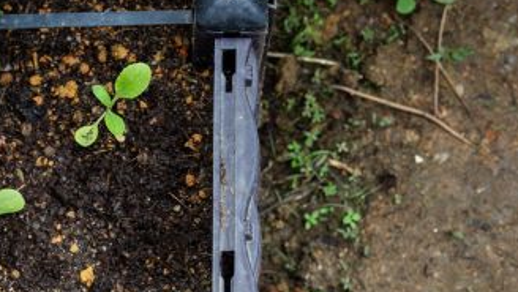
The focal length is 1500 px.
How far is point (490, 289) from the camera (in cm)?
70.8
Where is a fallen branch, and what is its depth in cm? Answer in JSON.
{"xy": [375, 97], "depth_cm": 72.6}
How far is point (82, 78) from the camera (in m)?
0.648
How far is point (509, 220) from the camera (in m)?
0.712
